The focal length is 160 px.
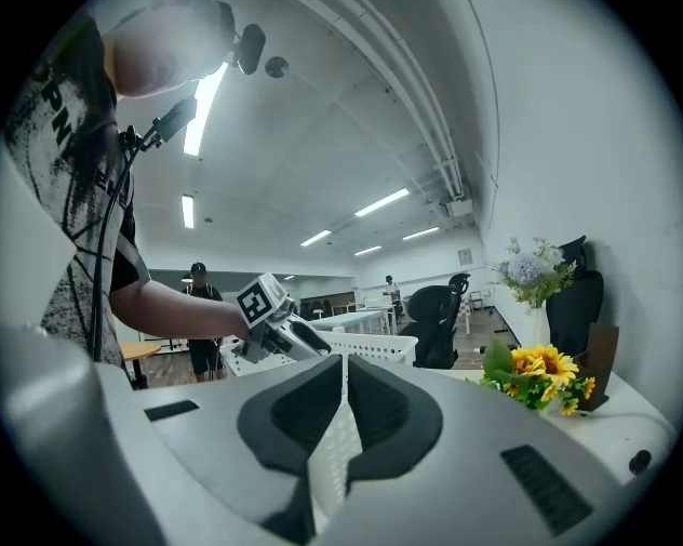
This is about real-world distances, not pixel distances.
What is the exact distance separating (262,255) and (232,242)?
102.7cm

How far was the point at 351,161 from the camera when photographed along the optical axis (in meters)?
2.930

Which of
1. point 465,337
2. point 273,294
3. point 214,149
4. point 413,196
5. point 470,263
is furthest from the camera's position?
point 470,263

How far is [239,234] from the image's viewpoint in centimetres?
476.2

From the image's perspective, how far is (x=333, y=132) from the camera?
2236 millimetres

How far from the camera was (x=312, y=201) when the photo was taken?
4.175 m

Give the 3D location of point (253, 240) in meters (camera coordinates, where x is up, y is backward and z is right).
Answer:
(1.090, -5.070, -2.964)

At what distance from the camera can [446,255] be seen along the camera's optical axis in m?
5.241

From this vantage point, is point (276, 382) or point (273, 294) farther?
point (273, 294)

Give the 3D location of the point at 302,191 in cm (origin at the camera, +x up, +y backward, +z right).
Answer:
(200.5, -374.3, -98.0)

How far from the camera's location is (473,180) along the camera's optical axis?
8.608ft

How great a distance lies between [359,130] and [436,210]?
307.2cm

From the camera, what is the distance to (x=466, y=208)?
11.273 ft

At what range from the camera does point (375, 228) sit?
5.855 m

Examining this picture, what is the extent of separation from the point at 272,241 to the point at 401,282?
16.031 ft

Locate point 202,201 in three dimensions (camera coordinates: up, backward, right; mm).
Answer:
(1817, -3248, -3549)

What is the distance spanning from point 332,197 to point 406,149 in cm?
217.7

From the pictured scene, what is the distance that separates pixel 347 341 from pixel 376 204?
3.308 m

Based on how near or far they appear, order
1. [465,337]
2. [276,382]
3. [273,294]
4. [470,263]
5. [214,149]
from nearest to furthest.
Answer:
[276,382] → [273,294] → [214,149] → [465,337] → [470,263]

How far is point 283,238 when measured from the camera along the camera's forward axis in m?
5.763

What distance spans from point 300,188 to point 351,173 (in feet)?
4.128

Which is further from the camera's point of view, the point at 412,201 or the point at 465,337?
the point at 412,201

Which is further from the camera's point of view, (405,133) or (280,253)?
(280,253)
